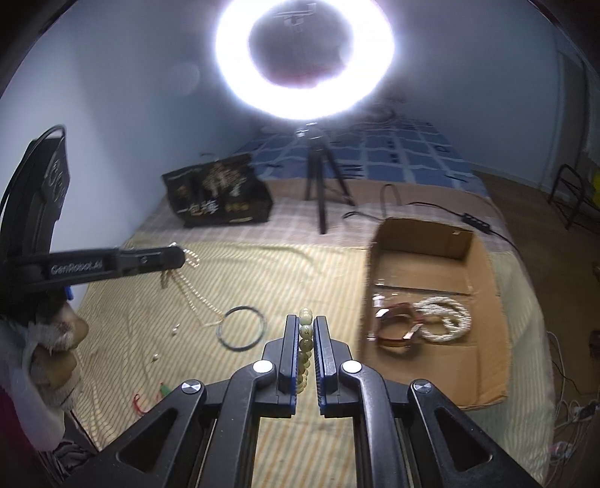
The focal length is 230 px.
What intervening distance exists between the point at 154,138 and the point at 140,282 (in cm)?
48.6

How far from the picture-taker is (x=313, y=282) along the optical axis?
1.143 feet

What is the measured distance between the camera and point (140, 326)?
327 mm

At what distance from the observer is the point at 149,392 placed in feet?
0.810

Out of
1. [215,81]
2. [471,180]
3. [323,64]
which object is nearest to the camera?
[323,64]

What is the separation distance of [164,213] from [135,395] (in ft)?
1.700

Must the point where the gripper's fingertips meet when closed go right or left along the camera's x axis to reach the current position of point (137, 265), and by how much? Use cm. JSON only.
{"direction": "left", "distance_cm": 11.5}

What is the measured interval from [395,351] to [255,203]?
36.8cm

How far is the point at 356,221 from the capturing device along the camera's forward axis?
17.47 inches

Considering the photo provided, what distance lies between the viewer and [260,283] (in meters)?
0.361

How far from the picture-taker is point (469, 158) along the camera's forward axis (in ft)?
4.054

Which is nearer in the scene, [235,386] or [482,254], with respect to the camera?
[235,386]

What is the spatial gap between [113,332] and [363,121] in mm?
1213

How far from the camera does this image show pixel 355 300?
12.36 inches

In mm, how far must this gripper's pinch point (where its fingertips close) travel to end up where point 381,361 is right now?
166

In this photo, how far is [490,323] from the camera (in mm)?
209

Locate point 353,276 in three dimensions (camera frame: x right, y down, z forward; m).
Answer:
(0.080, 0.025, 0.345)

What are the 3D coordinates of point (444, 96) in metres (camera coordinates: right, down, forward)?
(0.946, -1.076, 1.005)

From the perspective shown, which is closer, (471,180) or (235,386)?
(235,386)

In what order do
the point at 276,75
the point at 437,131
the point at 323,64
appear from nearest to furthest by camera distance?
the point at 323,64 → the point at 276,75 → the point at 437,131

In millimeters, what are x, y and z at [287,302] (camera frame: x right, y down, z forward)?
(-18, 61, 330)

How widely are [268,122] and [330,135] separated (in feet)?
1.170

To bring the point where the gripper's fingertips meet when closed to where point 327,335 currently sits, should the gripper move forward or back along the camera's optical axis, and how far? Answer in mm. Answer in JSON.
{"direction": "back", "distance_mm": 24}

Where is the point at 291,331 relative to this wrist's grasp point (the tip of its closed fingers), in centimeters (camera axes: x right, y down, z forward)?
(-0.6, -0.2, -2.0)

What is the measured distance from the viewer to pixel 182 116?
25.23 inches

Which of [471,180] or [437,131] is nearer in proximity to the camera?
[471,180]

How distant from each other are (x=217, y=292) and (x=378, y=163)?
618mm
